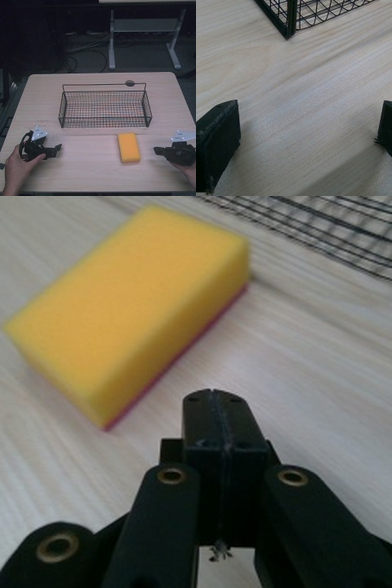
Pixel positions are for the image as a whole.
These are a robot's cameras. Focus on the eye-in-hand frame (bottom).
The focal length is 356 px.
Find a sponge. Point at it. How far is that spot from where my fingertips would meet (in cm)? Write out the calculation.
Where the fingertips would meet: at (204, 412), depth ~ 11.2 cm
Sponge: at (133, 311), depth ~ 15.8 cm
Ahead = object depth - fingertip depth = 15.8 - 11.2 = 4.6 cm
Right of the fingertips ~ -2.8 cm
Down from the fingertips ~ -4.2 cm
Total distance = sqrt(ahead**2 + right**2 + down**2) = sqrt(4.6**2 + (-2.8)**2 + (-4.2)**2) = 6.8 cm
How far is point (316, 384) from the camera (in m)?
0.157
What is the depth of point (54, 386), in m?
0.176
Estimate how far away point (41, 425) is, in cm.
17.2
